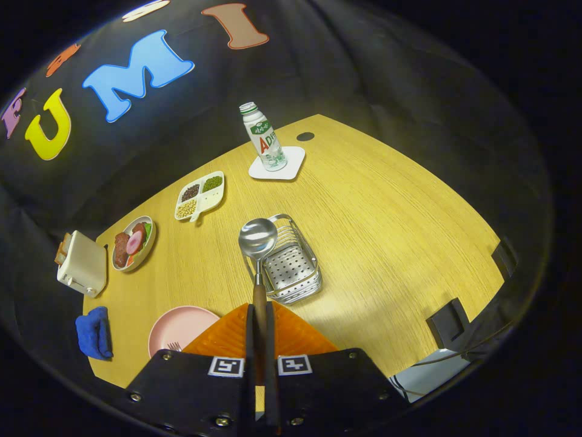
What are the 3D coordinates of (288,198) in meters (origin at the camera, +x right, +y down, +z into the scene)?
(-0.004, -0.047, 0.408)

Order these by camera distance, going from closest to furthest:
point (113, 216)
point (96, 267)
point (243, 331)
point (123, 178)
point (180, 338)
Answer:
1. point (243, 331)
2. point (180, 338)
3. point (96, 267)
4. point (123, 178)
5. point (113, 216)

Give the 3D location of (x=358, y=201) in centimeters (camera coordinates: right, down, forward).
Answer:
(12.5, -3.7, 35.0)

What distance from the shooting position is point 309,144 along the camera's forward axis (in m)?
0.526

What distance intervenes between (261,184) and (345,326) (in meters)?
0.388

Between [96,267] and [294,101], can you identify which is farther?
[294,101]

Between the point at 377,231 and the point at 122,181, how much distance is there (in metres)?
0.847

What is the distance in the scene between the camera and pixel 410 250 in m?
0.257

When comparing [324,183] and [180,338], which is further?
[324,183]

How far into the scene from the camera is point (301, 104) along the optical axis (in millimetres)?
638

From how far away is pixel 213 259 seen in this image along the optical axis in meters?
0.358

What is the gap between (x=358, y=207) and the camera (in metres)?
0.340

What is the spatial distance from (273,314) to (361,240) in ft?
0.729

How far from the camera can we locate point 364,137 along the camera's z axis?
479 millimetres

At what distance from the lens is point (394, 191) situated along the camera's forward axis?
0.339 meters

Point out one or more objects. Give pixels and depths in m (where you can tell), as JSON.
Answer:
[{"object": "white toaster", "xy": [82, 262]}, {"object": "pink plate", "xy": [177, 328], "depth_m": 0.254}, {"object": "white mat", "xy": [292, 162], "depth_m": 0.476}, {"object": "wire cutlery holder", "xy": [293, 267]}, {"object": "spoon", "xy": [257, 243]}, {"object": "bottle", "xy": [262, 136], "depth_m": 0.407}]

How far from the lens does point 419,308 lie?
19.3 centimetres

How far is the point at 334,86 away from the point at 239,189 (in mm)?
569
